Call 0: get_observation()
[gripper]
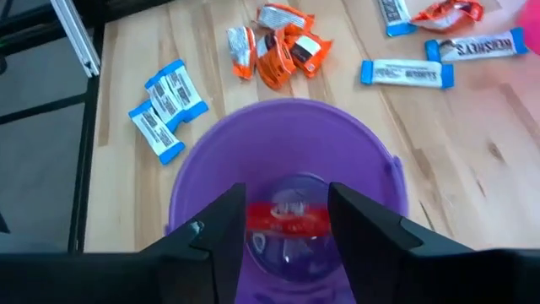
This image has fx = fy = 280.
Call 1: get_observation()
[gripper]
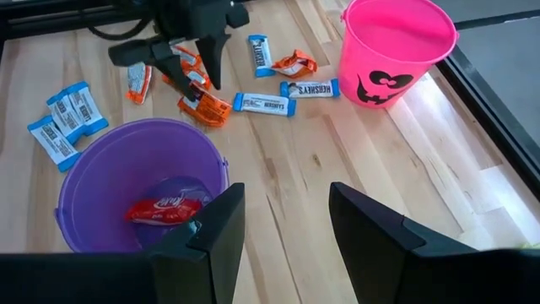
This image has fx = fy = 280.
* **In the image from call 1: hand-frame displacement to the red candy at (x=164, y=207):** Left: 13.7 cm; down: 12.4 cm; forward: 19.0 cm
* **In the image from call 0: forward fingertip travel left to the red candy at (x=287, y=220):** 11.8 cm
